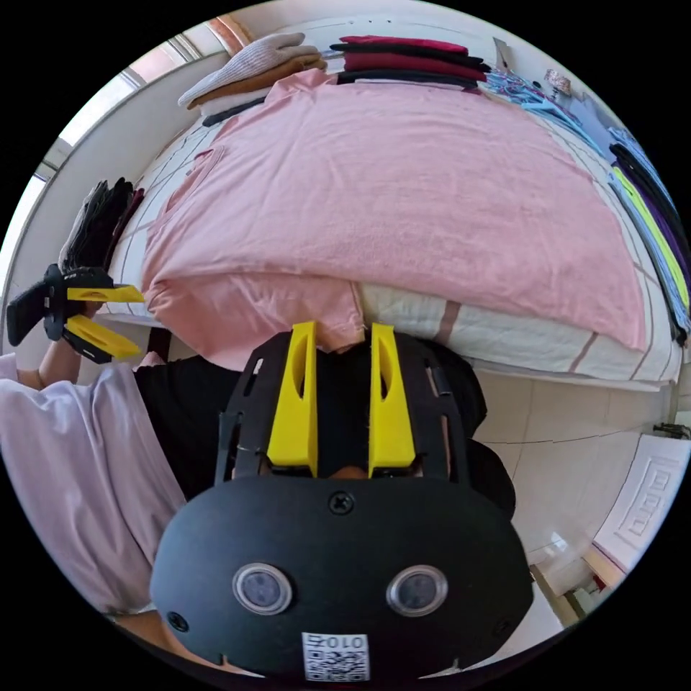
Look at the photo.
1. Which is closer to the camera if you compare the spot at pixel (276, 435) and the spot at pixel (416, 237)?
The spot at pixel (276, 435)
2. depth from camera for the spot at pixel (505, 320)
153 millimeters
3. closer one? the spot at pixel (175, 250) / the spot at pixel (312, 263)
The spot at pixel (312, 263)
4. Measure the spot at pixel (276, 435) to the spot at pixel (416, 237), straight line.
163 millimeters
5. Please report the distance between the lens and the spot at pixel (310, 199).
150 millimeters
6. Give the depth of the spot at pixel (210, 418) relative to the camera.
194 millimeters
